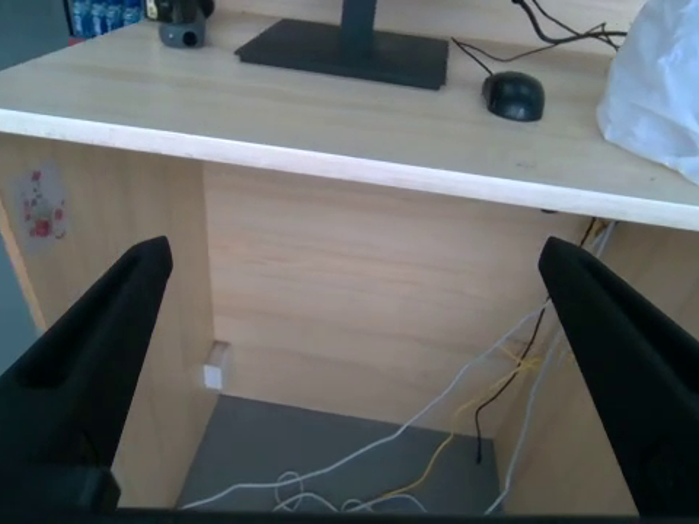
Query: What's the depth to the surface at (x=3, y=497)?
Result: 5.8 cm
Query: What's the depth to the surface at (x=51, y=303)?
Result: 47.4 cm
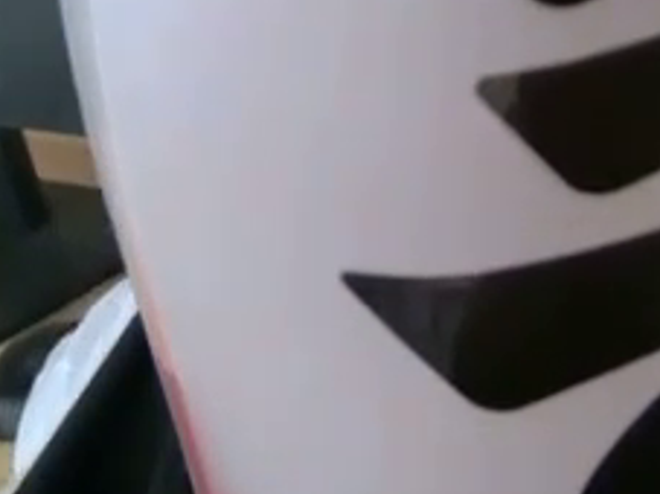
Query: What's the depth to the surface at (x=501, y=425)?
Result: 6.0 cm
Query: What's the depth to the surface at (x=449, y=88)?
Result: 4.9 cm
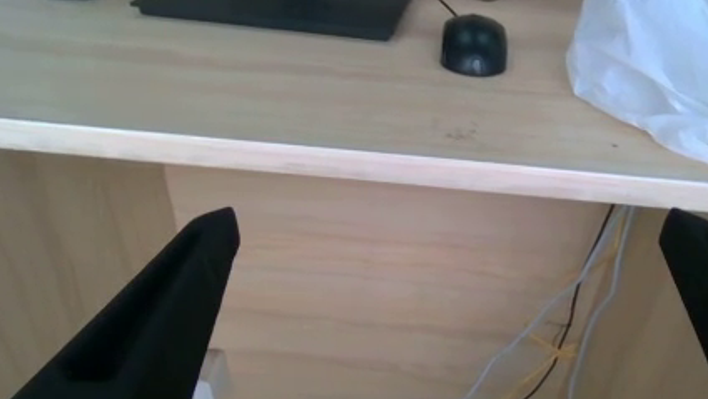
Query: What's the depth to the surface at (x=399, y=112)?
Result: 34.5 cm
Query: What's the depth to the surface at (x=0, y=247)?
Result: 55.9 cm
